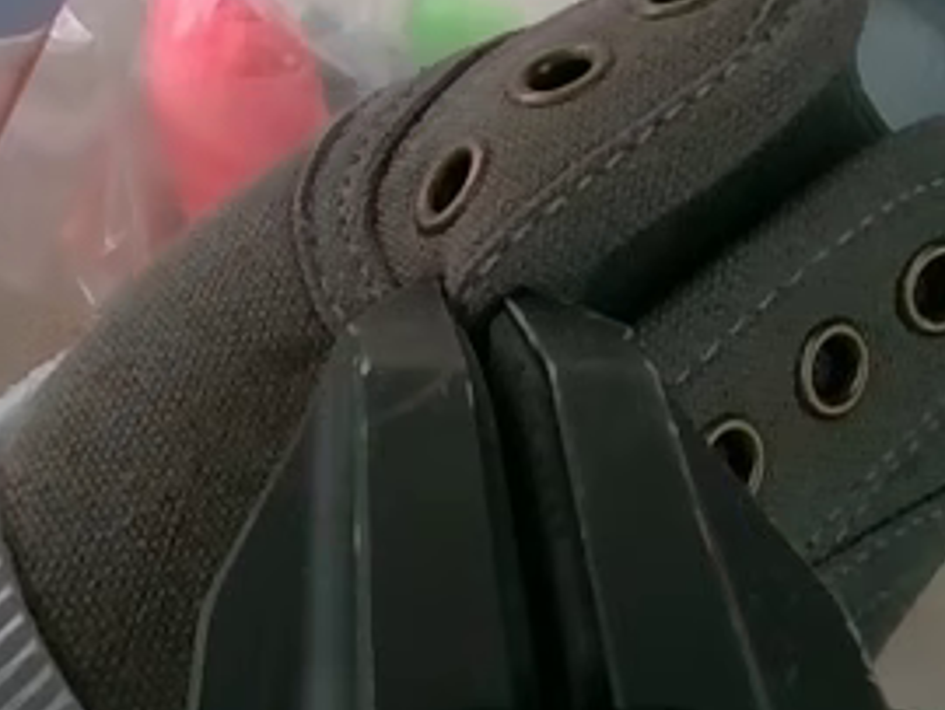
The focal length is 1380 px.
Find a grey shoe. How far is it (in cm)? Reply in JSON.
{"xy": [873, 145], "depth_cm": 11.2}
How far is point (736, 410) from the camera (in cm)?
10.8
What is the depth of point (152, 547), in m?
0.111
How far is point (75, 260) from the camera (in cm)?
35.9
